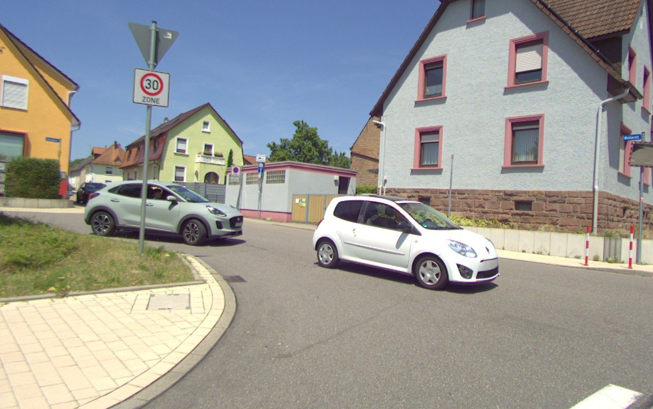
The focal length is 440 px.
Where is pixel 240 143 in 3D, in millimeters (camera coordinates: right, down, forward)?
(-9670, -6612, 49966)

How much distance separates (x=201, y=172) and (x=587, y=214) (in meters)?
38.8

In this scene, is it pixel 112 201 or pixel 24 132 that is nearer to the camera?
pixel 112 201

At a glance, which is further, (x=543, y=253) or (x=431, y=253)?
(x=543, y=253)

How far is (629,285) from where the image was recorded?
860 centimetres

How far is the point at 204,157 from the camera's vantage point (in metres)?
46.4

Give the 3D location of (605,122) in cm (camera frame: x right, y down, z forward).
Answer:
(869, -246, 1367)

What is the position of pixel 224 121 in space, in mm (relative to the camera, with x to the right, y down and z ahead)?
(-11249, -8793, 48764)

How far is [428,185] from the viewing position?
18.2m

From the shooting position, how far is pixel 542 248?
14.3 meters

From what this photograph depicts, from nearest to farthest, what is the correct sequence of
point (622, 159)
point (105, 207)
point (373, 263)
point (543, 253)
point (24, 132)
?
point (373, 263), point (105, 207), point (543, 253), point (622, 159), point (24, 132)

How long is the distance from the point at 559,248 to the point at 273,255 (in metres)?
9.16

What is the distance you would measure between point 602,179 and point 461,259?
9.40 m

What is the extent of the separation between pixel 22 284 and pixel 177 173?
4240 centimetres

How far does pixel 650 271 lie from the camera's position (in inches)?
418

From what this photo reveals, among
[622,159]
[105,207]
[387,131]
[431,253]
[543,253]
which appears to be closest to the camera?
[431,253]

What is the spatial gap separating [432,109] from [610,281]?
1076 centimetres

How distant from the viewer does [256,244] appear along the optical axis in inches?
471

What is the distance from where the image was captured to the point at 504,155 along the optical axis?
52.5ft

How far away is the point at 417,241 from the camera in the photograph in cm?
749

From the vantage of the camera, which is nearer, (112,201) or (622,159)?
(112,201)

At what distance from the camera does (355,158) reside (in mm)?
35571

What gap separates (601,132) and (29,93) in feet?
86.4
